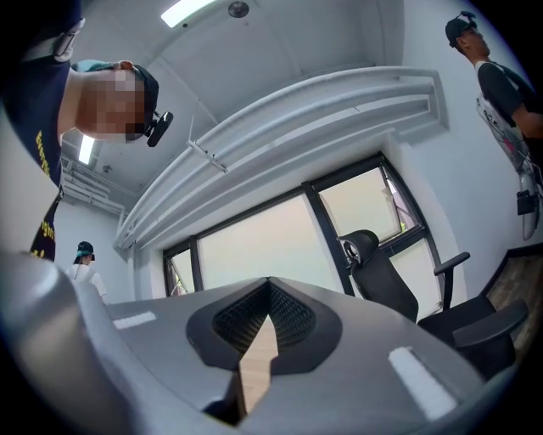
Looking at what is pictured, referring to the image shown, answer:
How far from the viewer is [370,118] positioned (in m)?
0.877

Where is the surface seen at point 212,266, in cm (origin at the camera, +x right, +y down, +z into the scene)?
(-76.5, 64.7, 152.8)

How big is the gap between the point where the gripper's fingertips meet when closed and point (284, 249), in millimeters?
1199

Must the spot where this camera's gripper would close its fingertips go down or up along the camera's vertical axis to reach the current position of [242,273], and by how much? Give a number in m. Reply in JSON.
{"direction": "down", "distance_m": 0.582}

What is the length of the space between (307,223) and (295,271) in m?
0.478

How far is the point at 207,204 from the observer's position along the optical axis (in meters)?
1.352

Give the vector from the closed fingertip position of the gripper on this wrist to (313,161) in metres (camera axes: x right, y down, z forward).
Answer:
(0.360, -0.519, 0.897)

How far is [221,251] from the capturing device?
60.53 inches

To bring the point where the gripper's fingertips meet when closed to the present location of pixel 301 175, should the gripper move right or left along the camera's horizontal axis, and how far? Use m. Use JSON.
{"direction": "right", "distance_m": 0.283}

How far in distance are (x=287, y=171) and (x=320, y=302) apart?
1.109m

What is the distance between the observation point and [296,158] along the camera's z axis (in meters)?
1.079

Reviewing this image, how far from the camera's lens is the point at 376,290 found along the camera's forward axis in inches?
13.44

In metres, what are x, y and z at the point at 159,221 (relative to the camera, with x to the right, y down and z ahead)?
(-1.590, 0.068, 1.483)

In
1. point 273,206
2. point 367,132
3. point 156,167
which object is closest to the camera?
point 367,132

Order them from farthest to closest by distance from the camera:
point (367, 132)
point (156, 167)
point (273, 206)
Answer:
1. point (156, 167)
2. point (273, 206)
3. point (367, 132)

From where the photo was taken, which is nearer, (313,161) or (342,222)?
(313,161)

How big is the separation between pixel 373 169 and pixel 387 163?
6.55 inches

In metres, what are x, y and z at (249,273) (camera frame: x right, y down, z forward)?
(-0.245, 0.619, 1.329)

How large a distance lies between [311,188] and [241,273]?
46.64 inches

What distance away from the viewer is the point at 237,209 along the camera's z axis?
4.543ft

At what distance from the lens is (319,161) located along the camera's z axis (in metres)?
1.008

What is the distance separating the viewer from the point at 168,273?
182.6cm

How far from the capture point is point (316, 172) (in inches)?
45.06

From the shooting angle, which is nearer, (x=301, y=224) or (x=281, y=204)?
(x=301, y=224)

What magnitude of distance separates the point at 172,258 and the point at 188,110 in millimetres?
2451

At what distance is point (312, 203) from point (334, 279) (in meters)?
0.722

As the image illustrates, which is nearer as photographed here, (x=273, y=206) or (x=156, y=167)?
(x=273, y=206)
